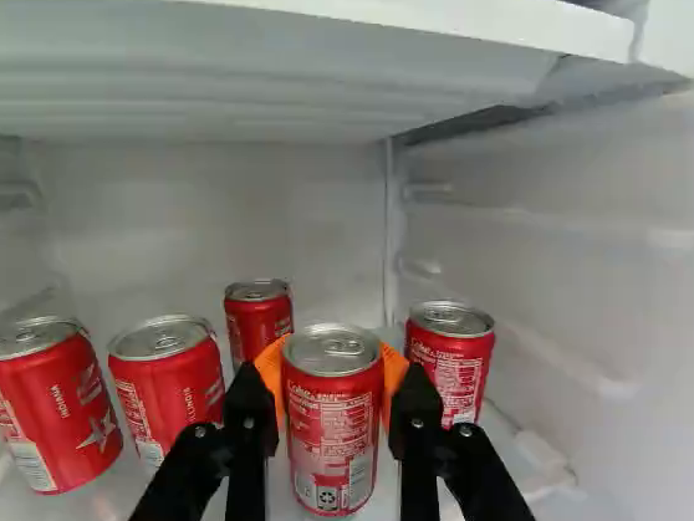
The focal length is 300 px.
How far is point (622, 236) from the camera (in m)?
0.16
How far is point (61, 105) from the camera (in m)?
0.14
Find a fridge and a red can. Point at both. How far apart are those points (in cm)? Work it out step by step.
Fridge: at (503, 151), depth ≈ 22.5 cm
Red can: at (35, 371), depth ≈ 15.9 cm
Difference across the image ≈ 33.0 cm
Depth difference = 22.5 − 15.9 = 6.6 cm
Straight-line distance = √(difference across the image² + depth difference²) = √(33.0² + 6.6²) = 33.7 cm
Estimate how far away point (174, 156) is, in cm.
29.9
